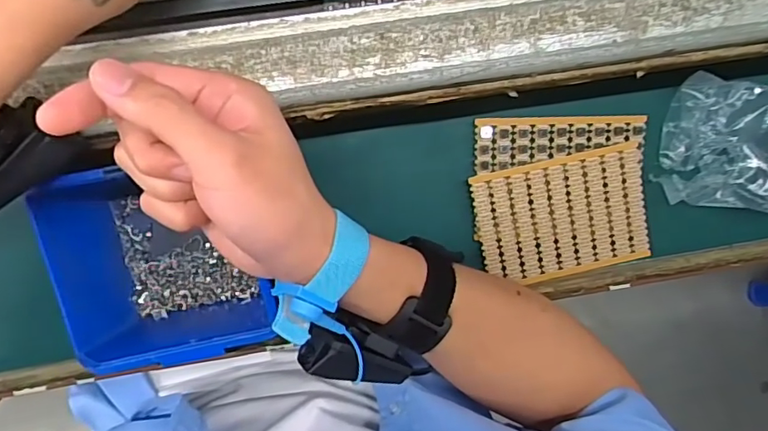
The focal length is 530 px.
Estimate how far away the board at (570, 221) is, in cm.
39.1
